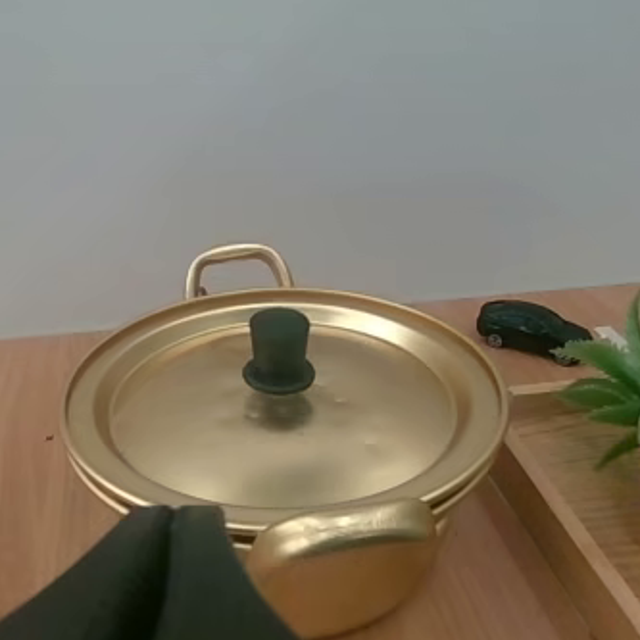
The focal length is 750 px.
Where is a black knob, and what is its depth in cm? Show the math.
Location: (277, 369)
Edges: (279, 308), (279, 394)
Size in the image = 394 - 308 = 86 px
True size ≈ 3.2 cm
Distance = focal length * true size / size in the image = 750 * 3.2 / 86 = 27.9 cm
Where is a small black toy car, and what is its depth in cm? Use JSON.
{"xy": [508, 323], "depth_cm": 45.2}
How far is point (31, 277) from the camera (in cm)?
47.4
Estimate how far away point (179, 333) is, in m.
0.34
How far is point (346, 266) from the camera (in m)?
0.50
